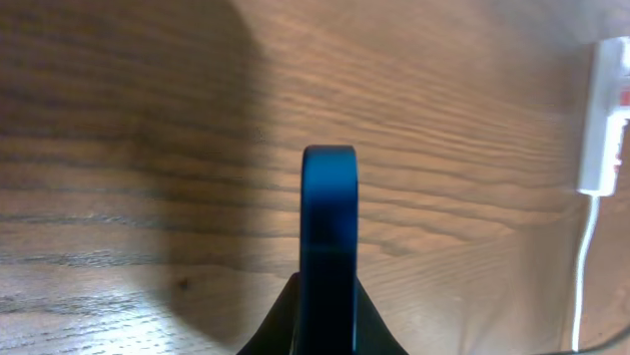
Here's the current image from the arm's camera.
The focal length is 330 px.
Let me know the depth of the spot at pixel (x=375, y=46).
Approximately 19.7 cm.
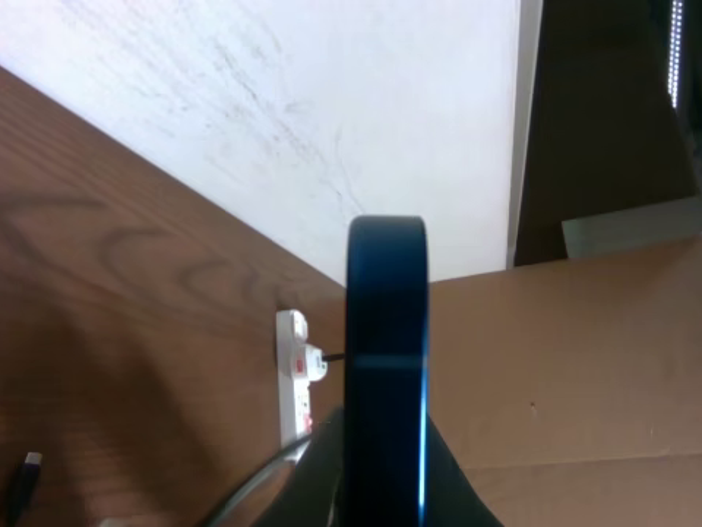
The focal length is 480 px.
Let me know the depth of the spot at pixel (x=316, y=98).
Approximately 40.8 cm.
